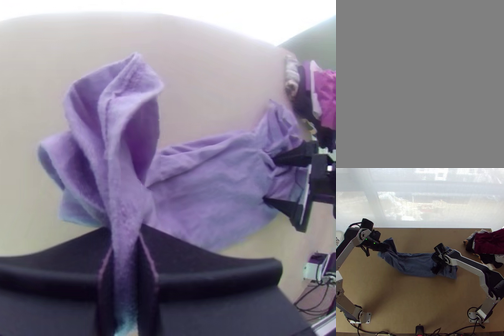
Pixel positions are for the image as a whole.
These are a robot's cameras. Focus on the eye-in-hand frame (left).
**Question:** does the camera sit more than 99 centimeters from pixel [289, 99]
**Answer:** No.

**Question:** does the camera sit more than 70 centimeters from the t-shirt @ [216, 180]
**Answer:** No.

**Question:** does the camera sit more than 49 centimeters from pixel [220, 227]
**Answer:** No.

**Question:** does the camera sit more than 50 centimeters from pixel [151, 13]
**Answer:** No.

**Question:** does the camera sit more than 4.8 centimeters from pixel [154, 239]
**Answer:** Yes.

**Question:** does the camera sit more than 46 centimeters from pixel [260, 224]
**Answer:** No.

